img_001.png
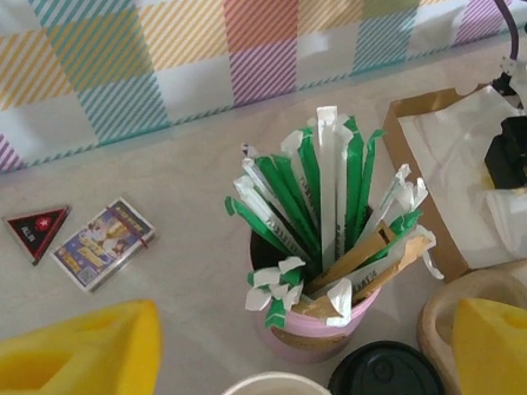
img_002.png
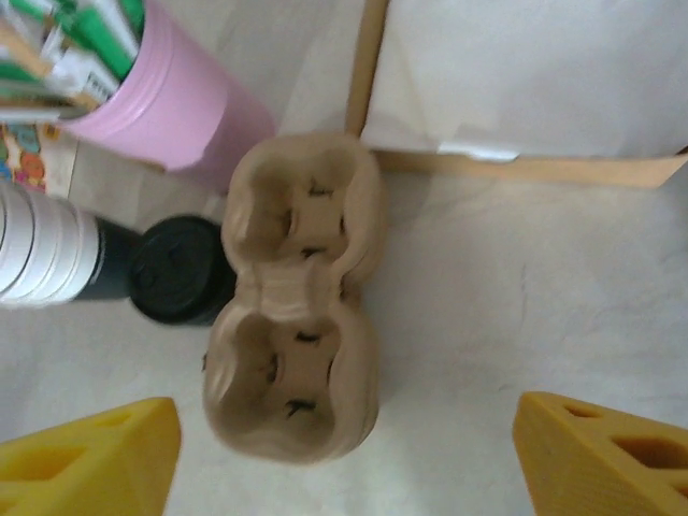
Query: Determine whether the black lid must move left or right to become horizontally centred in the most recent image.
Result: Right.
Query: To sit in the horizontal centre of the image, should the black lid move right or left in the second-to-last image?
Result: Left.
